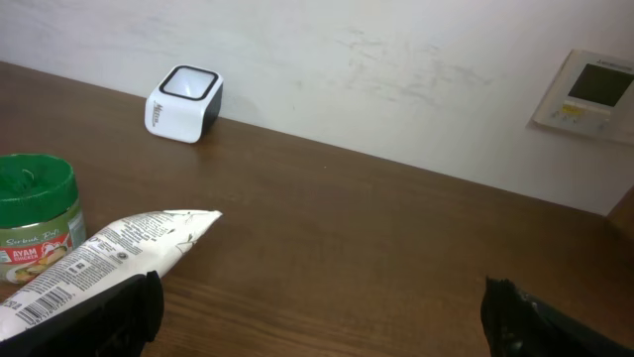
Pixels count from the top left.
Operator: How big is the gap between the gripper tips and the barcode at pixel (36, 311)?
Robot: 199 millimeters
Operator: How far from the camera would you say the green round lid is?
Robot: 234 millimeters
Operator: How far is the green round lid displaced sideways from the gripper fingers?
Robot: left: 204 millimeters
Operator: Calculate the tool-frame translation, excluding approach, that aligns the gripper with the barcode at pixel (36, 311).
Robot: left: 168 millimeters, down: 82 millimeters
